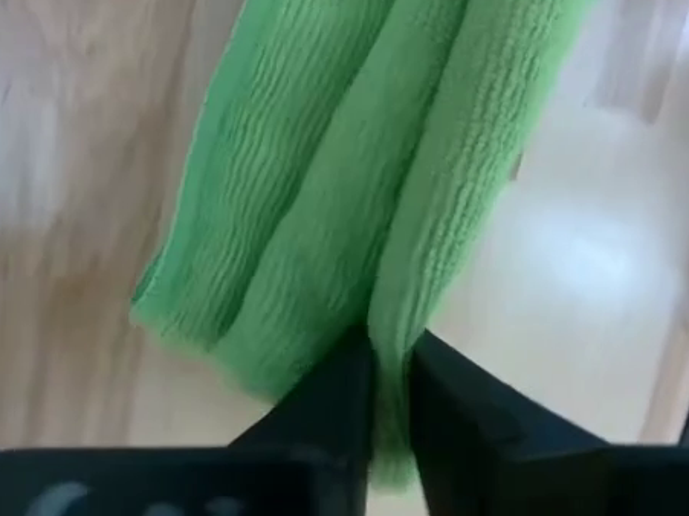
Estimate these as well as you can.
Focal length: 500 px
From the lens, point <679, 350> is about sixteen centimetres away.
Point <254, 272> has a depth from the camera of ten centimetres.
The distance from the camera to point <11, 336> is ten centimetres.
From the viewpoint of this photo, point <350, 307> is ten centimetres away.
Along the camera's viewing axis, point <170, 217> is eleven centimetres out.
